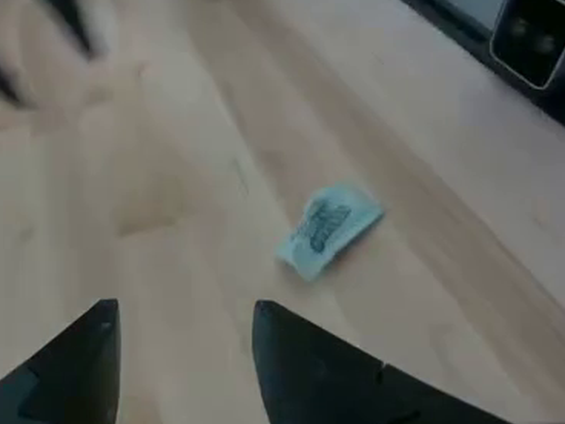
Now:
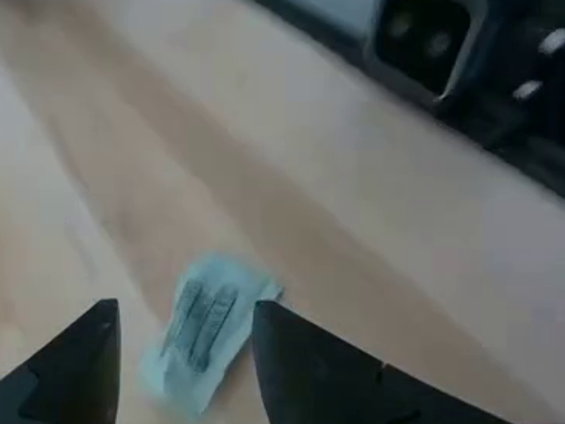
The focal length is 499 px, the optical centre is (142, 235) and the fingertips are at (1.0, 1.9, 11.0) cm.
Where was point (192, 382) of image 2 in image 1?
[311, 258]
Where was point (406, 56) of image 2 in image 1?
[515, 53]
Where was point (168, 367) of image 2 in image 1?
[295, 247]
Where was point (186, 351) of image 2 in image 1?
[309, 239]
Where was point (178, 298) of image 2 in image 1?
[307, 209]
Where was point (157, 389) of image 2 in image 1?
[286, 258]
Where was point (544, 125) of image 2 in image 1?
out of view
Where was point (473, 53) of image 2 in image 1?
out of view
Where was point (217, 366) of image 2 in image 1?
[330, 250]
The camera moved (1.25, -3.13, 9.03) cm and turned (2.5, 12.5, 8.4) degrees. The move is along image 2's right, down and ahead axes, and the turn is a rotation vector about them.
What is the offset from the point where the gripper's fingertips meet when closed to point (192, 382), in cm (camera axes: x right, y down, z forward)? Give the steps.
Same point in image 1: (311, 258)
Lens distortion: small
Corrected for the turn = (311, 258) rotated by (-2.5, -12.5, -8.4) degrees = (200, 262)
Disparity in y = 262 − 382 = -120 px
Pixels from centre = 262 − 235 = 27 px
Depth = (focal length × move down − pixels from centre × move ahead) / disparity = (499 × (-3.13) − 27 × 9.03) / (-120) = (-1561.87 − 243.81) / (-120) = -1805.68 / (-120) = 15.0 cm
Right of the camera = (x − centre x) × depth / focal length = (192 − 142) × 15.0 / 499 = 1.5 cm
Down from the camera = (y − centre y) × depth / focal length = (382 − 235) × 15.0 / 499 = 4.4 cm
From the fingertips = (right, down, depth) − fingertips = (1.5, 4.4, 15.0) − (1.0, 1.9, 11.0) = (0.5, 2.5, 4.0) cm
Between the fingers? no
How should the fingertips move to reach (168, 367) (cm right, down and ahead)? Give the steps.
Same point in image 1: (295, 247)
Lens distortion: small
Corrected for the turn = (295, 247) rotated by (-2.5, -12.5, -8.4) degrees = (184, 254)
Disparity in y = 254 − 367 = -113 px
Pixels from centre = 254 − 235 = 19 px
Depth = (focal length × move down − pixels from centre × move ahead) / disparity = (499 × (-3.13) − 19 × 9.03) / (-113) = (-1561.87 − 171.57) / (-113) = -1733.44 / (-113) = 15.3 cm
Right of the camera = (x − centre x) × depth / focal length = (168 − 142) × 15.3 / 499 = 0.8 cm
Down from the camera = (y − centre y) × depth / focal length = (367 − 235) × 15.3 / 499 = 4.0 cm
From the fingertips = (right, down, depth) − fingertips = (0.8, 4.0, 15.3) − (1.0, 1.9, 11.0) = (-0.2, 2.1, 4.3) cm
Between the fingers? no
